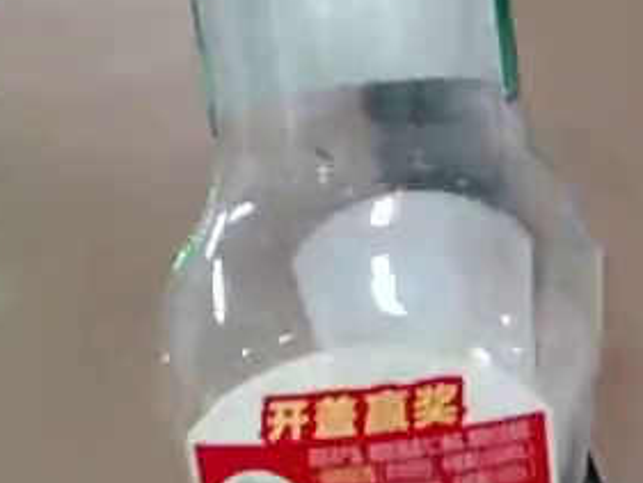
Between the surface at 245,124 and the surface at 616,133, the nearer to the camera turns out to be the surface at 245,124.
The depth of the drink seen at 362,241 is 9.7 cm.
The front-to-back separation from the surface at 376,214 back to the surface at 168,179 is 75.3 cm.
